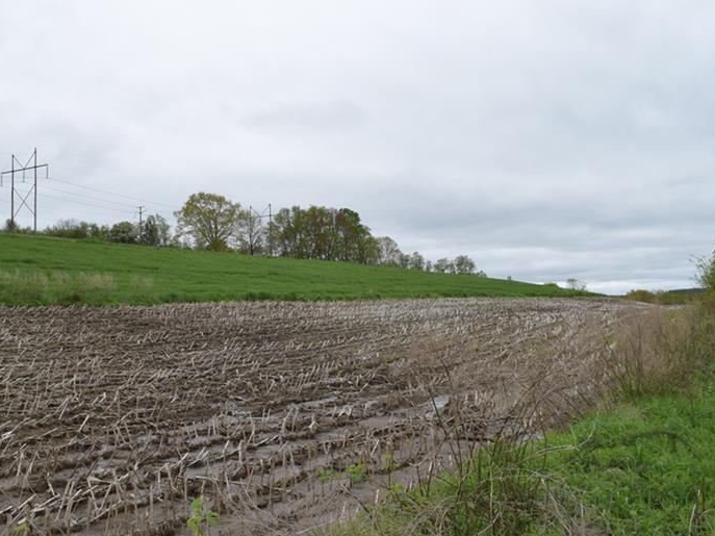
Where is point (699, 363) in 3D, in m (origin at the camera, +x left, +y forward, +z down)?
(-6.67, 12.98, 1.88)

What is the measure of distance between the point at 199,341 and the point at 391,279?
48798 mm

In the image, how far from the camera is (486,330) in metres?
22.7

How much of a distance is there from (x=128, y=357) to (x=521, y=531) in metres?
11.2

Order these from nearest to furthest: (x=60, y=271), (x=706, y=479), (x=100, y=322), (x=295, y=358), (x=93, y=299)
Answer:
(x=706, y=479) → (x=295, y=358) → (x=100, y=322) → (x=93, y=299) → (x=60, y=271)

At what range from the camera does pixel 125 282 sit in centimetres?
3312

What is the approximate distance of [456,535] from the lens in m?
4.63

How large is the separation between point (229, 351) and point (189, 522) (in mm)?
12282

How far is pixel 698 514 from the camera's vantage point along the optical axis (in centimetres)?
518

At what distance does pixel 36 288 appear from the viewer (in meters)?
25.5

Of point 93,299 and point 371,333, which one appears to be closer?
point 371,333

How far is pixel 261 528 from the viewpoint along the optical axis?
4.68 m

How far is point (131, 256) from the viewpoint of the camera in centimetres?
5286

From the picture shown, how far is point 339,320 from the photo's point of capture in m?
25.0

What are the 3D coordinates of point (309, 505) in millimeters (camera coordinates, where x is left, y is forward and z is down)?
(439, 5663, 2140)

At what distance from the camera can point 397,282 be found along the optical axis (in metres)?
62.7

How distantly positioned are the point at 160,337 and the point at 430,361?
8114 millimetres

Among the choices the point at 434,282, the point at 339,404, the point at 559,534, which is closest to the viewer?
the point at 559,534

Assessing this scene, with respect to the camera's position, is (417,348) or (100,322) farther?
(100,322)

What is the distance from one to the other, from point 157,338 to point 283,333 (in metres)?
4.18

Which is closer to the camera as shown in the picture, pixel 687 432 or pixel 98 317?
pixel 687 432

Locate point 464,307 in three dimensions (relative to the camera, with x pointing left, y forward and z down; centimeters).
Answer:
(-610, 3694, 229)

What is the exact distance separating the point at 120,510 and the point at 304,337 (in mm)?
13779
